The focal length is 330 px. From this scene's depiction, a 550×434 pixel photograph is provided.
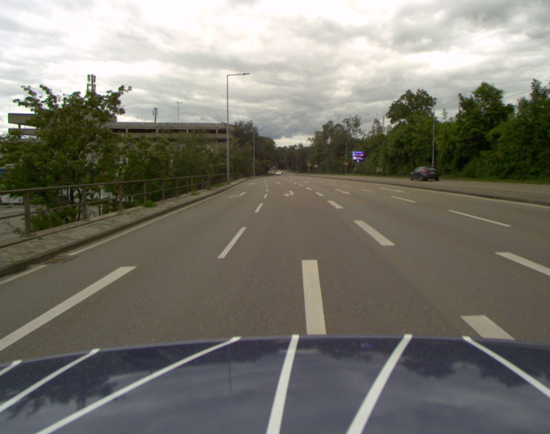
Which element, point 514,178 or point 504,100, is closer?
point 514,178

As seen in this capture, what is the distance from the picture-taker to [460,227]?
8.30 metres

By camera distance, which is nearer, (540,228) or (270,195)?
(540,228)

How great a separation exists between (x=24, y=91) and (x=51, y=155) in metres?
2.96

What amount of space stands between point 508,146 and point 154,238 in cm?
2790

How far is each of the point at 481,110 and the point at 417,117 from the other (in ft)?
36.7

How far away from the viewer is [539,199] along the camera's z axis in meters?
12.5

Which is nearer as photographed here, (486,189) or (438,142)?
(486,189)

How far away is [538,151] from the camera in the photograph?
907 inches

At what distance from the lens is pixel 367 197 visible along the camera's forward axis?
54.7 feet

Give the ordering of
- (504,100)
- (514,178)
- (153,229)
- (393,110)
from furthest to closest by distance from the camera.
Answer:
1. (393,110)
2. (504,100)
3. (514,178)
4. (153,229)

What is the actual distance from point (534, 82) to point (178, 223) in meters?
28.2

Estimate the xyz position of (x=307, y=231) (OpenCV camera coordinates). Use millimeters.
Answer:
(855, 338, 8774)

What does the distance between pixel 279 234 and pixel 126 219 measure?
5481 millimetres

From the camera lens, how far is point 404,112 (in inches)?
1886

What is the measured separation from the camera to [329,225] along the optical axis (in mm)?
9507

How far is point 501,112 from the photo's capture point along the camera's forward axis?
1172 inches

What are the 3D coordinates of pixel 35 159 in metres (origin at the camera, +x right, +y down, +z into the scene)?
(-8.57, -2.13, 12.40)

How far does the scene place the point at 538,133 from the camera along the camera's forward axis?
22677 mm

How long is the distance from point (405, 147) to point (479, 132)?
15314 mm

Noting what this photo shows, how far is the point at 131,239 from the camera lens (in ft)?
28.6

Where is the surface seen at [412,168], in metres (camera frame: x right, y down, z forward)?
(19.06, -6.72, 44.32)

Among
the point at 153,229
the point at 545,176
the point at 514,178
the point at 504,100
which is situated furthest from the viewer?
the point at 504,100
